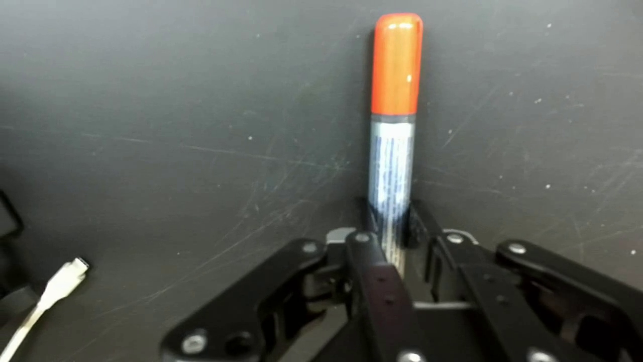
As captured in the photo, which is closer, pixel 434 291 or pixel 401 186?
pixel 434 291

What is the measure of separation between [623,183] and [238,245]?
0.600 ft

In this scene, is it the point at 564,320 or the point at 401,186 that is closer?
the point at 564,320

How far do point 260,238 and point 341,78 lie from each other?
0.087 metres

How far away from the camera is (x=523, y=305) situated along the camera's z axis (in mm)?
88

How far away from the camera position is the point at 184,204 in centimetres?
18.1

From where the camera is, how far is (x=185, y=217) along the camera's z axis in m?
0.183

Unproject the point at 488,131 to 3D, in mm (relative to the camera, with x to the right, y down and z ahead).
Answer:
(73, -22, 162)

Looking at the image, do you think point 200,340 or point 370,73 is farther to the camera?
point 370,73

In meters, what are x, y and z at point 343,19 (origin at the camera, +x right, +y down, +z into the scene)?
(0.008, -0.067, 0.150)

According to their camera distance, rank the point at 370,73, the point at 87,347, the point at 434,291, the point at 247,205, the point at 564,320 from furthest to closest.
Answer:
the point at 87,347 → the point at 247,205 → the point at 370,73 → the point at 434,291 → the point at 564,320

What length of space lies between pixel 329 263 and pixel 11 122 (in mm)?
163

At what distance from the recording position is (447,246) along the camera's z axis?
124mm

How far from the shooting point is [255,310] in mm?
92

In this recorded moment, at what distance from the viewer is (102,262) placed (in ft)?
0.635

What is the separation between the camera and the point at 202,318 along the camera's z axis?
0.292 feet

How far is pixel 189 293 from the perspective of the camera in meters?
0.198

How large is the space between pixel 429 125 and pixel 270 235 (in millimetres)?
92

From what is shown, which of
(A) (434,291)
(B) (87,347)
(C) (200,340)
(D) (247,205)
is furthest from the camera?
(B) (87,347)

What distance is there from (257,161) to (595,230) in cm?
16.3

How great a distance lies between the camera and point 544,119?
16.0cm

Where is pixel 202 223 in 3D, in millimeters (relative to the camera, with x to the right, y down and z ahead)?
(-60, 20, 184)

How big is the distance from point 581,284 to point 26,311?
25.5 centimetres
